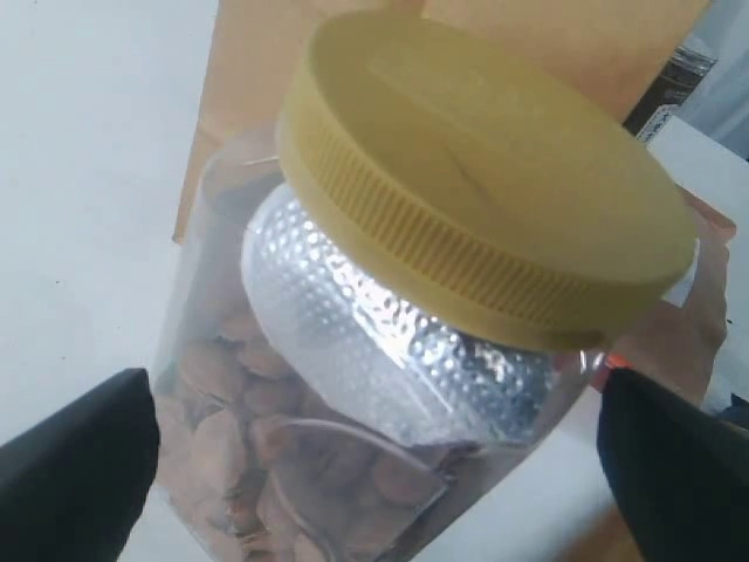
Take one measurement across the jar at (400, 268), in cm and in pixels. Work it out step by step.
Physical span ≈ 17.7 cm
Opposite edges: (187, 522), (557, 83)
Apparent span = sqrt((557 - 187)^2 + (522 - 83)^2) = 574 px
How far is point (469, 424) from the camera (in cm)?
11.0
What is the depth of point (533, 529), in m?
0.236
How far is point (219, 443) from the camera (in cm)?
16.8
